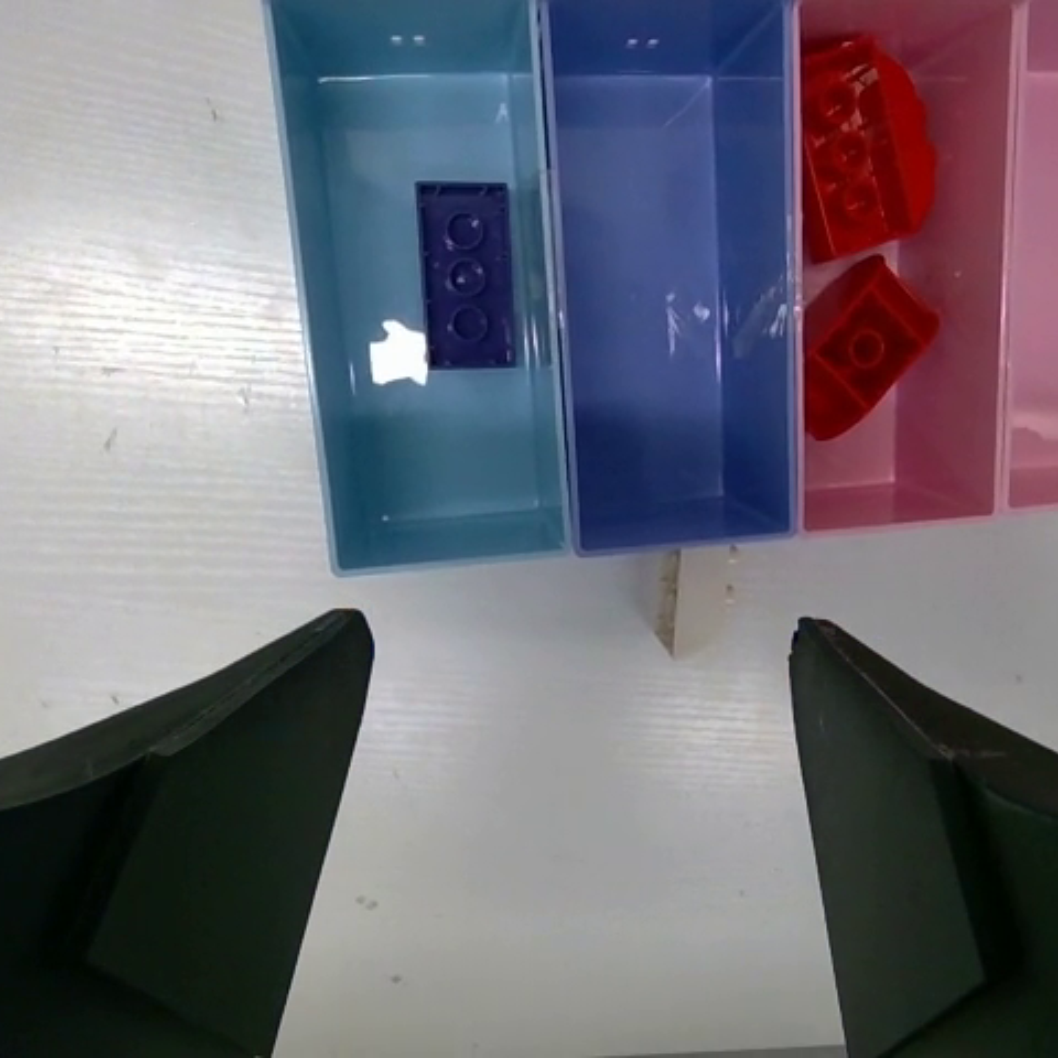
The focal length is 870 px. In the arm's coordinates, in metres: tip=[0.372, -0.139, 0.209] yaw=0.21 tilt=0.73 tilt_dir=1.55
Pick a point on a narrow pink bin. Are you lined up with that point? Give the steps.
Narrow pink bin: at (1048, 397)
Going straight down, the gripper lands at: (493, 495)
Gap right in the image ~ 0.234 m
Gap up in the image ~ 0.038 m
Image right, in the arm's axes = (cos(yaw), sin(yaw)) = (cos(0.21), sin(0.21)) = (0.978, 0.208)
Image up, in the arm's axes = (-sin(yaw), cos(yaw)) = (-0.208, 0.978)
Move = gap right * image right + gap up * image up = 0.234 * (0.978, 0.208) + 0.038 * (-0.208, 0.978) = (0.221, 0.086) m
Goal = tip + move = (0.372, -0.139) + (0.221, 0.086) = (0.593, -0.053) m
Distance to move = sqrt(0.221**2 + 0.086**2) = 0.237 m
Lined up (within 0.02 m)? 0.237 >= 0.02, so no
